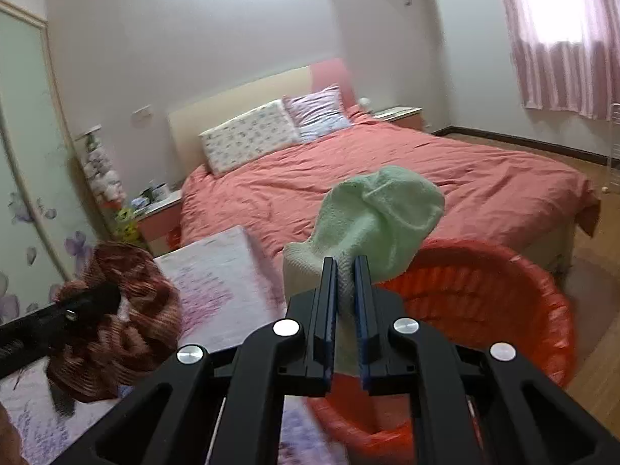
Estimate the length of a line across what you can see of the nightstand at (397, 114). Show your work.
Real size ≈ 39.4 cm
Opposite edges: (378, 111), (423, 120)
Size in the image = √((423 − 378)² + (120 − 111)²) = 46 px
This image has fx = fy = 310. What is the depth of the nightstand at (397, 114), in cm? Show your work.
Depth = focal length × real size ÷ size in the image = 310 × 39.4 ÷ 46 = 265.5 cm
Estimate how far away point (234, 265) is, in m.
0.451
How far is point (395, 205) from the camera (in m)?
0.143
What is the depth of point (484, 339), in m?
0.382
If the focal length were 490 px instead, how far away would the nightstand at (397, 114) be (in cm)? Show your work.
Depth = focal length × real size ÷ size in the image = 490 × 39.4 ÷ 46 = 419.7 cm
